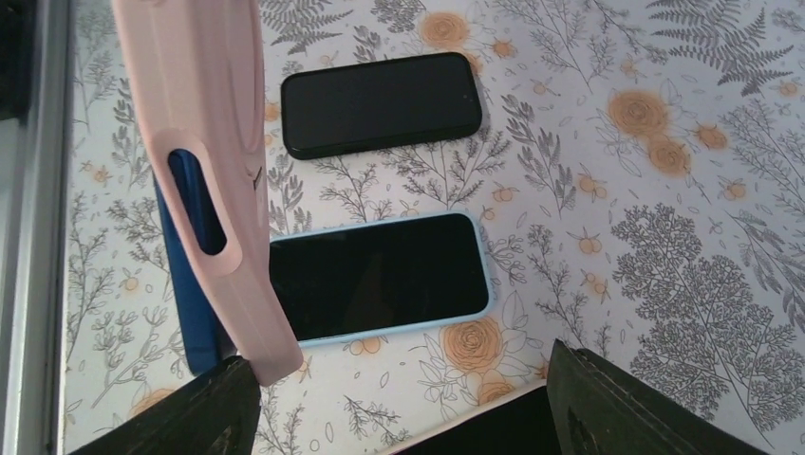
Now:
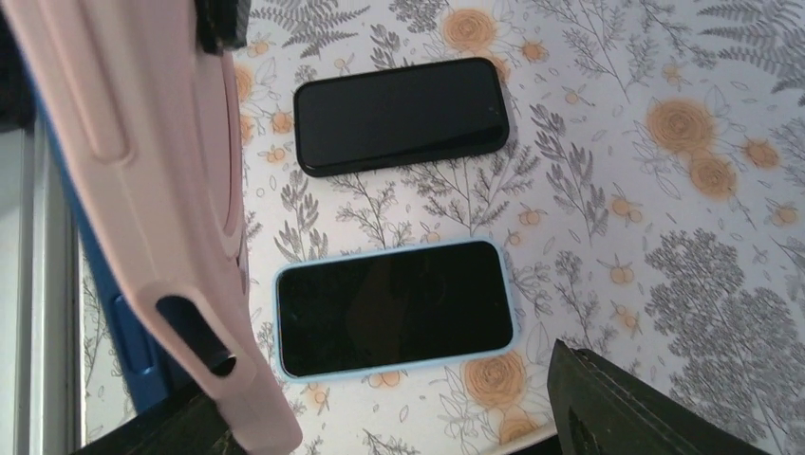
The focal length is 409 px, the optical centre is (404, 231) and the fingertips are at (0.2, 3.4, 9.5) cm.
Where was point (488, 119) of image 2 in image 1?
[462, 106]
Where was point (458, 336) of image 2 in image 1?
[435, 302]
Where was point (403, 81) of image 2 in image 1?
[383, 73]
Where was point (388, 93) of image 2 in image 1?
[369, 83]
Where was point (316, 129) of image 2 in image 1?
[302, 116]
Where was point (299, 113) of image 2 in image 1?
[285, 102]
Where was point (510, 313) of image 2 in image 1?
[486, 281]
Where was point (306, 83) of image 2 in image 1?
[292, 75]
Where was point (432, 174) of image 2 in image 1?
[411, 157]
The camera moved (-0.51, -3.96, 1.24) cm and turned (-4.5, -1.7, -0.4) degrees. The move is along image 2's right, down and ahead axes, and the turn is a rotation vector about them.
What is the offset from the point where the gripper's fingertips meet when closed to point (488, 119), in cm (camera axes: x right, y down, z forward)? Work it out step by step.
Same point in image 1: (462, 106)
Lens distortion: small
With the camera's turn undone = (462, 106) rotated by (4.5, 1.7, 0.4) degrees = (477, 70)
Shift in y = 70 − 119 = -49 px
Pixels from centre = 70 − 231 = -161 px
Depth = (focal length × move down − pixels from centre × move ahead) ÷ shift = (409 × (-3.96) − (-161) × 1.24) ÷ (-49) = (-1619.64 − (-199.64)) ÷ (-49) = -1420 ÷ (-49) = 29.0 cm
Right of the camera = (x − centre x) × depth ÷ focal length = (488 − 404) × 29.0 ÷ 409 = 6.0 cm
Down from the camera = (y − centre y) × depth ÷ focal length = (119 − 231) × 29.0 ÷ 409 = -7.9 cm
From the fingertips = (right, down, depth) − fingertips = (6.0, -7.9, 29.0) − (0.2, 3.4, 9.5) = (5.8, -11.3, 19.5) cm
Between the fingers? no
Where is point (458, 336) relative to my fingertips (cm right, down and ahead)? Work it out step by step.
Same point in image 1: (435, 302)
Lens distortion: small
With the camera's turn undone = (435, 302) rotated by (4.5, 1.7, 0.4) degrees = (446, 270)
Shift in y = 270 − 336 = -66 px
Pixels from centre = 270 − 231 = 39 px
Depth = (focal length × move down − pixels from centre × move ahead) ÷ shift = (409 × (-3.96) − 39 × 1.24) ÷ (-66) = (-1619.64 − 48.36) ÷ (-66) = -1668 ÷ (-66) = 25.3 cm
Right of the camera = (x − centre x) × depth ÷ focal length = (458 − 404) × 25.3 ÷ 409 = 3.3 cm
Down from the camera = (y − centre y) × depth ÷ focal length = (336 − 231) × 25.3 ÷ 409 = 6.5 cm
From the fingertips = (right, down, depth) − fingertips = (3.3, 6.5, 25.3) − (0.2, 3.4, 9.5) = (3.1, 3.1, 15.8) cm
Between the fingers? no
